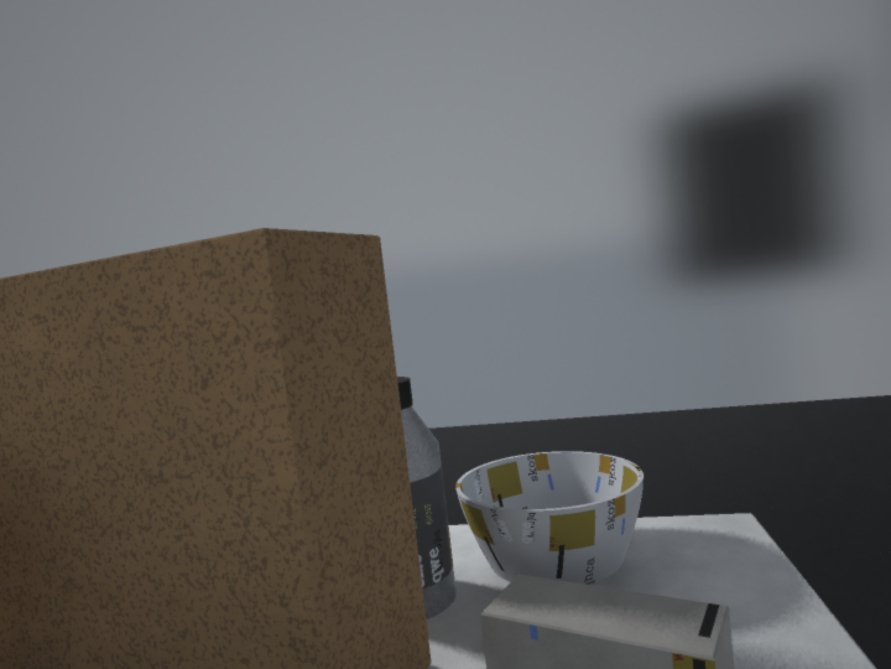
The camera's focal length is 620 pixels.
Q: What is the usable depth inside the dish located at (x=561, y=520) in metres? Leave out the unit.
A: 0.043
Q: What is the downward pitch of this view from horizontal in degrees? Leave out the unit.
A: 4
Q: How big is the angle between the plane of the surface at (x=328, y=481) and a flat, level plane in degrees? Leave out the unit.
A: 90
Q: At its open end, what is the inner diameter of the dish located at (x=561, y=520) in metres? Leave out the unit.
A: 0.096
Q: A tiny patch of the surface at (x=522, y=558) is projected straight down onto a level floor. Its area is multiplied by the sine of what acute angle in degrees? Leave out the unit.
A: 20
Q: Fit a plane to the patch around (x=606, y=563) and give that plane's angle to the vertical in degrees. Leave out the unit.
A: 22
